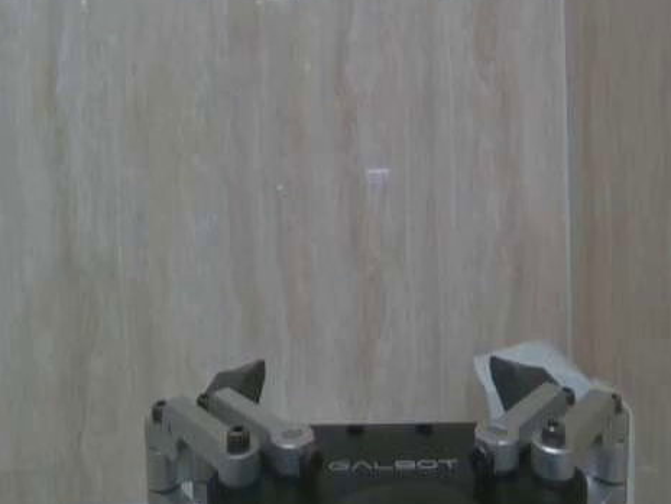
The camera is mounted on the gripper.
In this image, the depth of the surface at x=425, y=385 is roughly 64 centimetres.
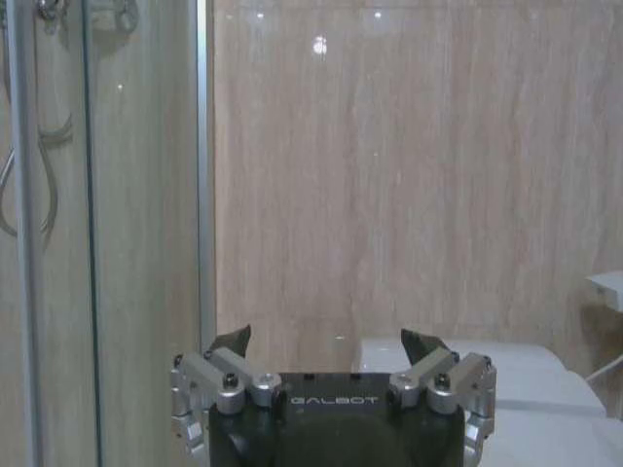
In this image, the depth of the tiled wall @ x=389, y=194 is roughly 80 centimetres.
